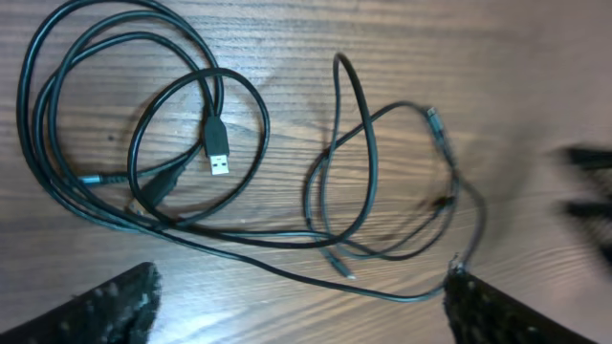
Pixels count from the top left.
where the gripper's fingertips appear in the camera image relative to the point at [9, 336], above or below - above
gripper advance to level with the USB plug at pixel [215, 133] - 143 millimetres
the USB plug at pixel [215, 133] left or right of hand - left
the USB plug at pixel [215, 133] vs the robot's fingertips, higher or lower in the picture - higher
